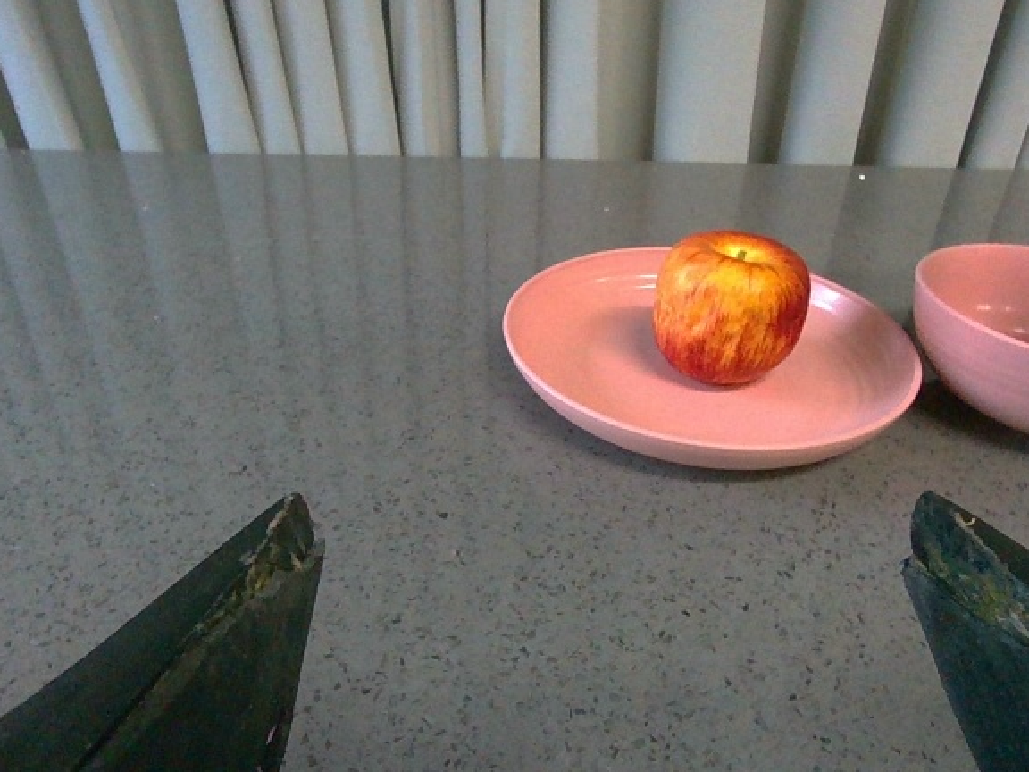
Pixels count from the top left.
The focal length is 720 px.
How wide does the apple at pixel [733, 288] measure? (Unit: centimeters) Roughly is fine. 7 cm
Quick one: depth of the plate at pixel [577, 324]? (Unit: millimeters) 382 mm
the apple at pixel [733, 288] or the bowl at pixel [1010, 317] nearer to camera the apple
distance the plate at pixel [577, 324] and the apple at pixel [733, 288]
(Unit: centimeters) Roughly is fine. 10 cm
